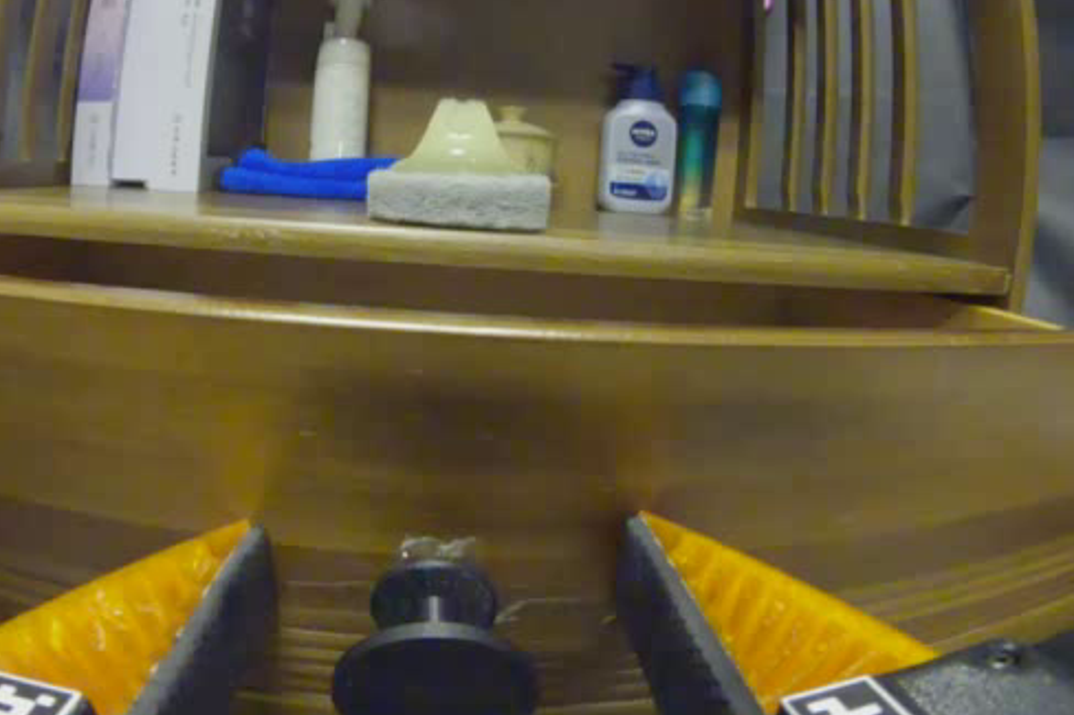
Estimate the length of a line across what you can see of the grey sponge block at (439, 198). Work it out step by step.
Actual size ≈ 7.0 cm
Opposite edges: (365, 195), (548, 203)
Apparent size = √((548 − 365)² + (203 − 195)²) = 183 px
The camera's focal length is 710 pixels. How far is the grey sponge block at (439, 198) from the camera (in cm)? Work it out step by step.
Distance from the camera = focal length × actual size / apparent size = 710 × 7.0 / 183 = 27.2 cm
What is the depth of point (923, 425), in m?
0.146
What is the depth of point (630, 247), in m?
0.258
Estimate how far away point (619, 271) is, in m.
0.255
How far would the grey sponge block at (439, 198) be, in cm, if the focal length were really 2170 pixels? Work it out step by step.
Distance from the camera = focal length × actual size / apparent size = 2170 × 7.0 / 183 = 83.0 cm
